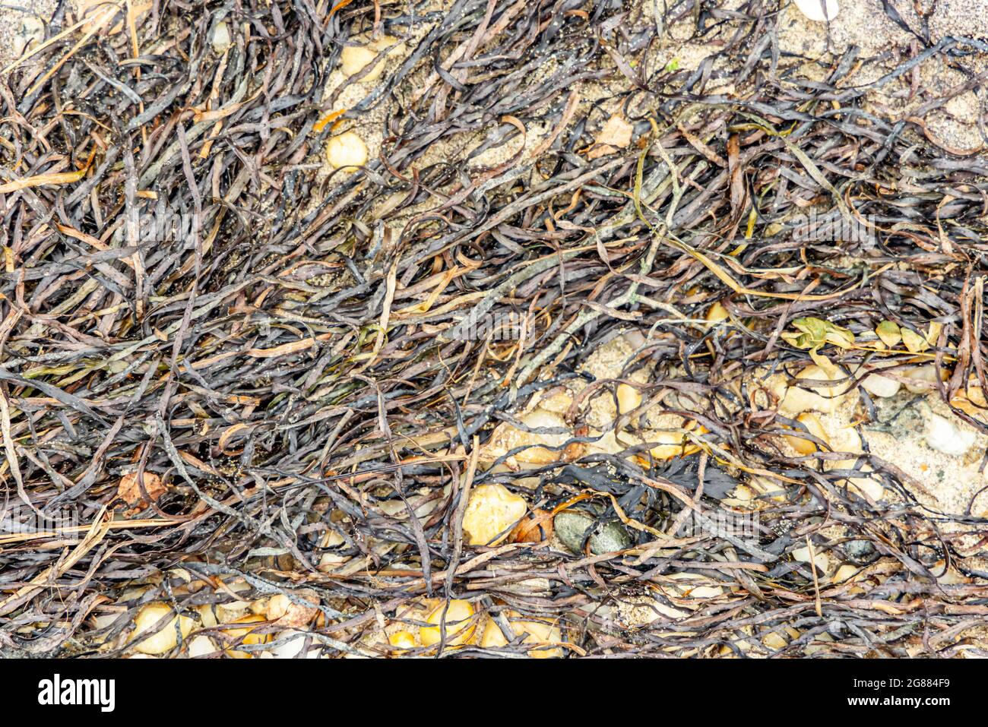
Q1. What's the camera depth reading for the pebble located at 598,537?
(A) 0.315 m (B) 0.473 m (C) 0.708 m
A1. (B)

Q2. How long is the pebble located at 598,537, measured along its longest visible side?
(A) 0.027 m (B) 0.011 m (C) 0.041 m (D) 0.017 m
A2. (C)

